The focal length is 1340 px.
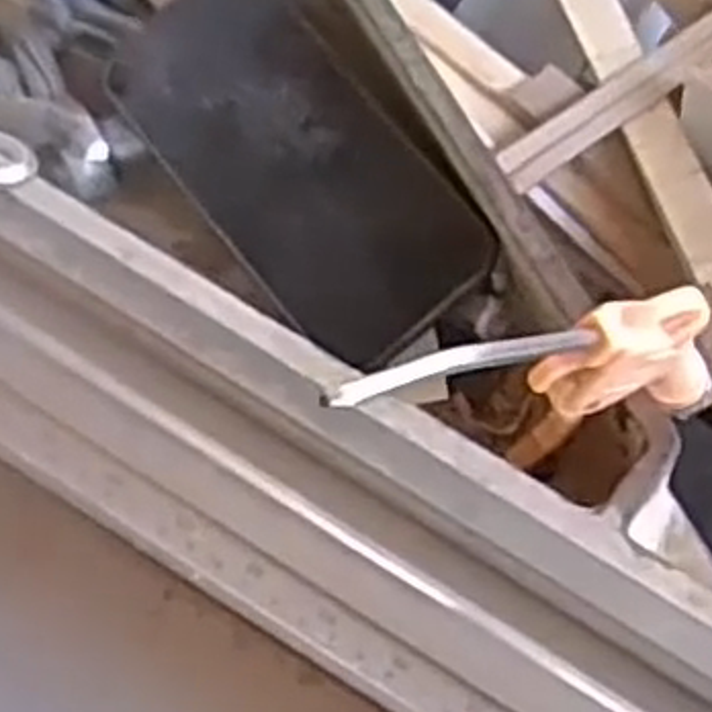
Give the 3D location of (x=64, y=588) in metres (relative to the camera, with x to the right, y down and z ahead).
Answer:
(-0.105, 0.085, 0.503)

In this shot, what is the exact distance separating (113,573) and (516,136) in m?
0.39

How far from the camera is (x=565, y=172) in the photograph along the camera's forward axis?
2.498 feet

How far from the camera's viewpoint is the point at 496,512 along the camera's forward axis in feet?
1.30

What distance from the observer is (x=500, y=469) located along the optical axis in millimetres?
427

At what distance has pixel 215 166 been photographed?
0.51m

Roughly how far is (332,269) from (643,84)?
13.37 inches

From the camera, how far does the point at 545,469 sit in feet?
1.56

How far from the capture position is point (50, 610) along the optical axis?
1.648 ft

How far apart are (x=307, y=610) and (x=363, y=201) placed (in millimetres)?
172

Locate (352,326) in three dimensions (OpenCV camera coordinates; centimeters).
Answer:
(0.0, -1.1, 51.0)

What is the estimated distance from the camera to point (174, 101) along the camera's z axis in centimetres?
52.0

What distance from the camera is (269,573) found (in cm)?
39.5

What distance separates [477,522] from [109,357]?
0.405 ft

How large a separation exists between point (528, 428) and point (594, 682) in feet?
0.43

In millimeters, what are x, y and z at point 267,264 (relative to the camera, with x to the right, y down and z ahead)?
(-32, -34, 516)

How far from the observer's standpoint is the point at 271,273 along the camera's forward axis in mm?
517
